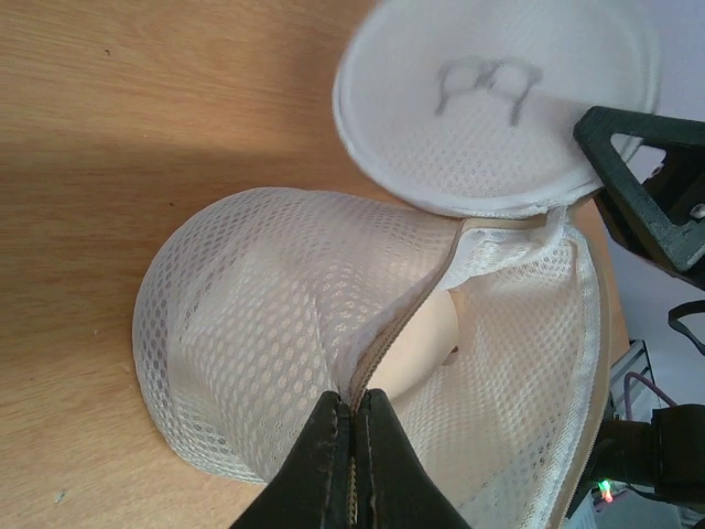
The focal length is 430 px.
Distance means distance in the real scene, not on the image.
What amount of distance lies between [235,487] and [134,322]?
10.0 cm

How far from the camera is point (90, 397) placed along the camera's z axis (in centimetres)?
18.6

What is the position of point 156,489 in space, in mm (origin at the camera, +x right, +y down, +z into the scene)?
(-89, 105, 197)

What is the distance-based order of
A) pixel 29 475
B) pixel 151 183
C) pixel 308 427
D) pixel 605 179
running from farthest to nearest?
pixel 151 183 > pixel 605 179 > pixel 29 475 > pixel 308 427

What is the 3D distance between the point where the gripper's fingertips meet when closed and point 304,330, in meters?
0.051

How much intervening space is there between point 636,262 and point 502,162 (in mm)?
584

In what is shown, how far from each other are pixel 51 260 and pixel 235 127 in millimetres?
124

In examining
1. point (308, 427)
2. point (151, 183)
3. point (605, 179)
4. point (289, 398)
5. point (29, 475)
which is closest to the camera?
point (308, 427)

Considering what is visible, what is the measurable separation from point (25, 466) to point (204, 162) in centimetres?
16.1

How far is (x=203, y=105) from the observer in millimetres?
247

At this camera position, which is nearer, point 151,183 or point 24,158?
point 24,158

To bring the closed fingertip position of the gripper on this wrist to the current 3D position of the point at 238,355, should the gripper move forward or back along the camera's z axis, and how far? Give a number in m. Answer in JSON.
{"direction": "forward", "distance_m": 0.058}

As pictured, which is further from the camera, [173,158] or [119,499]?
[173,158]

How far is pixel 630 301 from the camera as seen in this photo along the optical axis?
2.233 ft

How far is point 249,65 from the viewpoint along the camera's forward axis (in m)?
0.273

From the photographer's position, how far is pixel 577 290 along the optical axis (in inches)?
7.83

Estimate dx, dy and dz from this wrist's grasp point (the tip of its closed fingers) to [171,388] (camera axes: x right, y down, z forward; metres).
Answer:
(-0.077, 0.021, 0.088)

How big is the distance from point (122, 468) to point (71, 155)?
5.66 inches

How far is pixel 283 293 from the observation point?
6.16 inches

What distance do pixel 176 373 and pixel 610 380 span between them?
1.951ft

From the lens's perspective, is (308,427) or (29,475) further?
(29,475)

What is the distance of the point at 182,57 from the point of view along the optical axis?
243 mm

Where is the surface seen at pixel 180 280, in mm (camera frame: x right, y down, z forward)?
(-73, 8, 187)

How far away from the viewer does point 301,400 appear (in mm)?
134

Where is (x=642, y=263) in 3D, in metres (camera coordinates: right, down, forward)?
(0.449, 0.004, 0.653)

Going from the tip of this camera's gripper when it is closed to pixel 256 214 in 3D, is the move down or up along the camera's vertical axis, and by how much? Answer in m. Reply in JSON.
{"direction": "up", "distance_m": 0.055}

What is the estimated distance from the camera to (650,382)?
0.667m
